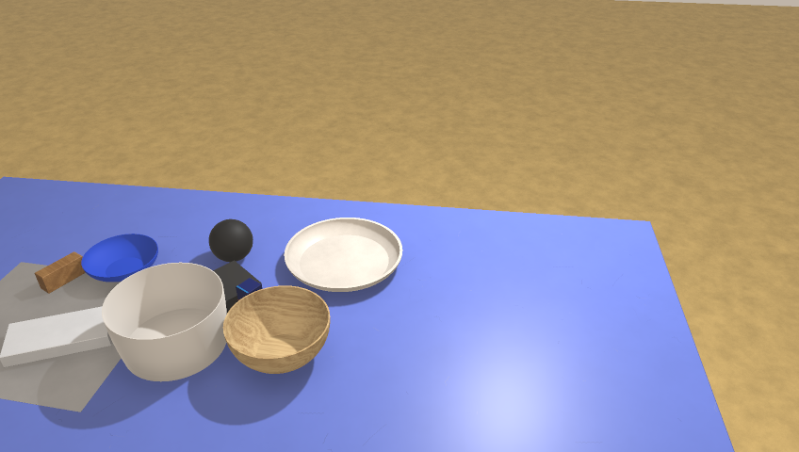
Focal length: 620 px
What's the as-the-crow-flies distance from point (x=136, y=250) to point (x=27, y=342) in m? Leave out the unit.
0.24
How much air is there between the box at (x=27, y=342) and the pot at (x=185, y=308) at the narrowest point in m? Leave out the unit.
0.02
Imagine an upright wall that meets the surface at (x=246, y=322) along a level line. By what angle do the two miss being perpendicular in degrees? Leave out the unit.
61
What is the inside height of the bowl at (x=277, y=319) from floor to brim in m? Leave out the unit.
0.06
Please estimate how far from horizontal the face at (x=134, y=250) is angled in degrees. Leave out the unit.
32
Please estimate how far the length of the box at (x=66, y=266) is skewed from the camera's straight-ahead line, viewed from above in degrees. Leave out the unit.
34
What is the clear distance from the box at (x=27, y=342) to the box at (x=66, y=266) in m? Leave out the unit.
0.08
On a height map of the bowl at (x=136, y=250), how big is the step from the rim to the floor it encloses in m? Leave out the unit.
0.03
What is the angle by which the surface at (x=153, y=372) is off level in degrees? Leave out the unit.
83
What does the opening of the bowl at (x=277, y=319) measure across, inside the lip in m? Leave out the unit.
0.14
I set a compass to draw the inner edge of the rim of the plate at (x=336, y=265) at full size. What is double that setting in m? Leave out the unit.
0.19
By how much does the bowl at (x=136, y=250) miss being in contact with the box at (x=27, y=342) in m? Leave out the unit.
0.05
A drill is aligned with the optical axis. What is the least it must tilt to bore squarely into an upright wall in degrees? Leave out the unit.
35
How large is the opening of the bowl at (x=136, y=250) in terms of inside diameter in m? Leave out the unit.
0.12
